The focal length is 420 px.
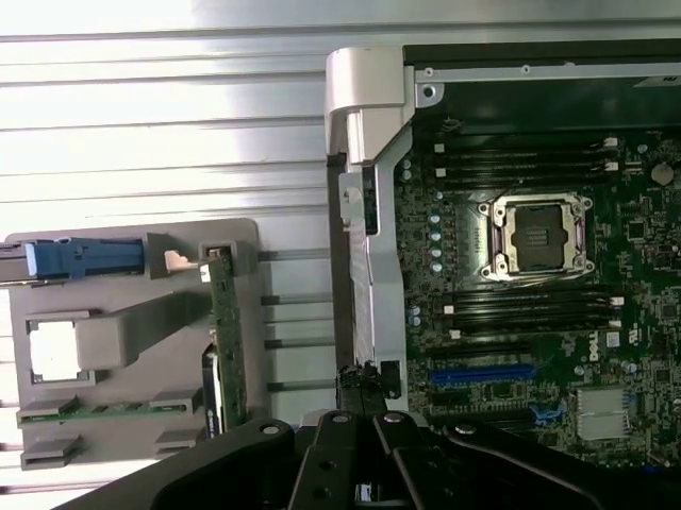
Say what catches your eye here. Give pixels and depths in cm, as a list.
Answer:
- open computer case (367, 213): 22.6 cm
- motherboard (531, 320): 36.6 cm
- grey holder (128, 336): 23.5 cm
- gpu (223, 324): 30.6 cm
- square processor (53, 352): 35.1 cm
- upright hard drive (223, 351): 30.5 cm

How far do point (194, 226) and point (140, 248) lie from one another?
2.06 inches

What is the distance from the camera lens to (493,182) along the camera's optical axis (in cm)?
36.0

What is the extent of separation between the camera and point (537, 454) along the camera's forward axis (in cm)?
9.1

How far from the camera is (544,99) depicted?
0.258 metres

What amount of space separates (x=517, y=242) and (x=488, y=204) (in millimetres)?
42

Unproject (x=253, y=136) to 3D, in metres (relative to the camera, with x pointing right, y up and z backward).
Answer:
(-0.076, 0.110, -0.372)

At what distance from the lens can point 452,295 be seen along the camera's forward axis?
1.160 feet

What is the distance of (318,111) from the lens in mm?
372

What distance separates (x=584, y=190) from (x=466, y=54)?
22.1cm

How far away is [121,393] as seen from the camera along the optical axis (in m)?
0.369

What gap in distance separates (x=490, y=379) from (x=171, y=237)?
0.307 metres

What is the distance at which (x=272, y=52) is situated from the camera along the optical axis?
1.211ft

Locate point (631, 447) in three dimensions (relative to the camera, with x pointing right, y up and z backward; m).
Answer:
(0.265, -0.171, -0.376)

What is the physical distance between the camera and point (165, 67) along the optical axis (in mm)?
368
